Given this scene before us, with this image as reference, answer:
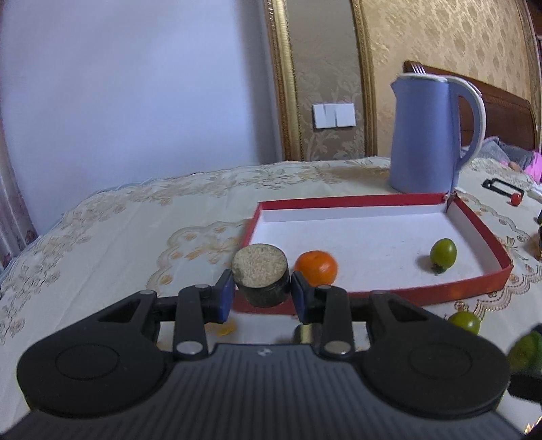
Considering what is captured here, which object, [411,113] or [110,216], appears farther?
[110,216]

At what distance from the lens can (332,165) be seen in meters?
0.627

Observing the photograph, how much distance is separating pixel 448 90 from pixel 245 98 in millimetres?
723

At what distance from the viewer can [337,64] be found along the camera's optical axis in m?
0.804

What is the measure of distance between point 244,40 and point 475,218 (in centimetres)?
92.1

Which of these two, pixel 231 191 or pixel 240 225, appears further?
pixel 231 191

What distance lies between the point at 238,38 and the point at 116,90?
50.3 cm

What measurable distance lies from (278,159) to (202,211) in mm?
580

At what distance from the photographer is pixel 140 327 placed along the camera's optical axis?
68 mm

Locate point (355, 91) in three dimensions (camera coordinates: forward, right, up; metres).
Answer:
(0.857, 0.352, 0.478)

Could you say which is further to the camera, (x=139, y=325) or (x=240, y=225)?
(x=240, y=225)

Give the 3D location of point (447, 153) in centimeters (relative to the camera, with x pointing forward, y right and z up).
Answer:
(36.2, 33.4, 11.2)

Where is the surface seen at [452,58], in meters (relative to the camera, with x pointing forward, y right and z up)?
(0.904, 1.044, 0.869)

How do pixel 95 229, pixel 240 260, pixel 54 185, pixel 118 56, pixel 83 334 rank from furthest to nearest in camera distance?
pixel 54 185 > pixel 118 56 > pixel 95 229 > pixel 240 260 > pixel 83 334

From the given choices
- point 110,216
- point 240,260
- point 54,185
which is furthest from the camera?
point 54,185

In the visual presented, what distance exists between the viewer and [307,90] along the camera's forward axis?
827 mm

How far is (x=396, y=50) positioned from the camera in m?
0.853

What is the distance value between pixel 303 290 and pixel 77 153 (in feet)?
3.547

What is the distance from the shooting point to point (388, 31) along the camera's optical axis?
80.9 centimetres

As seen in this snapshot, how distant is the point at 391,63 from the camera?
0.876 metres

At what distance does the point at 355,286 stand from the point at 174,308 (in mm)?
209

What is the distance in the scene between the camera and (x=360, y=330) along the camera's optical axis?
19.0 cm

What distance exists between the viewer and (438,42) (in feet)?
2.808
